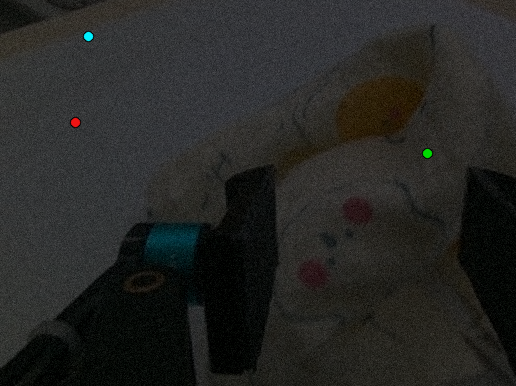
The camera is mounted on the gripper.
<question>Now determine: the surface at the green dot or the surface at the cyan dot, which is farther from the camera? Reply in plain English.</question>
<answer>The farther one is the surface at the cyan dot.</answer>
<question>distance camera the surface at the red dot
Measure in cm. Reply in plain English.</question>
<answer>It's 29 cm away.</answer>
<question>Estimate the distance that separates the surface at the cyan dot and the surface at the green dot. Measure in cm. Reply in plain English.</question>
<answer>Best guess: 32 cm.</answer>
